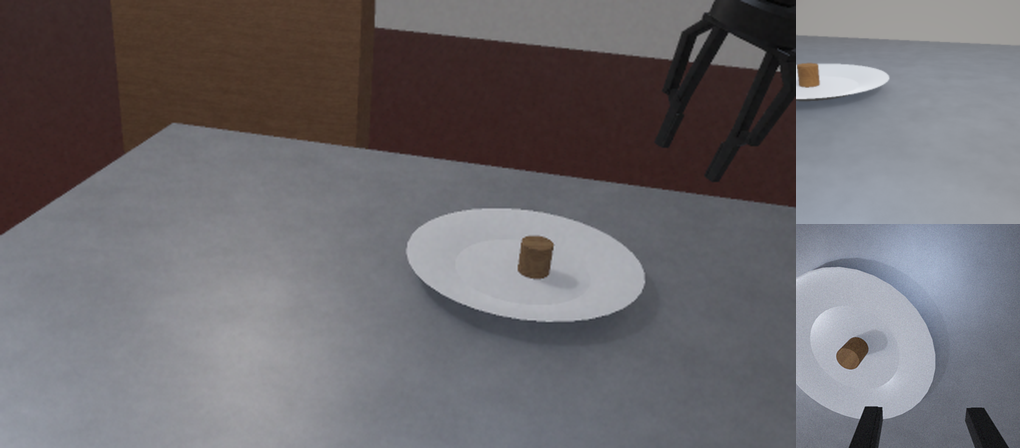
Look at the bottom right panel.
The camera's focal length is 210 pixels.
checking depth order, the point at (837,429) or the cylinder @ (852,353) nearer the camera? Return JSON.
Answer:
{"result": "cylinder @ (852,353)"}
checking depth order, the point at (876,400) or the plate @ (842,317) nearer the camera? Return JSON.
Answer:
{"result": "plate @ (842,317)"}
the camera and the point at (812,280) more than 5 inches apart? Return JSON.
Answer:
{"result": true}
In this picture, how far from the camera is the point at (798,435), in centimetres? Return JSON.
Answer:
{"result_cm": 44.3}
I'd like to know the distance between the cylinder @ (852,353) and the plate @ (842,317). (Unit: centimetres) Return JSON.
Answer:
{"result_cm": 5.7}
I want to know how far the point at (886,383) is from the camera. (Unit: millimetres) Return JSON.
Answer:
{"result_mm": 328}
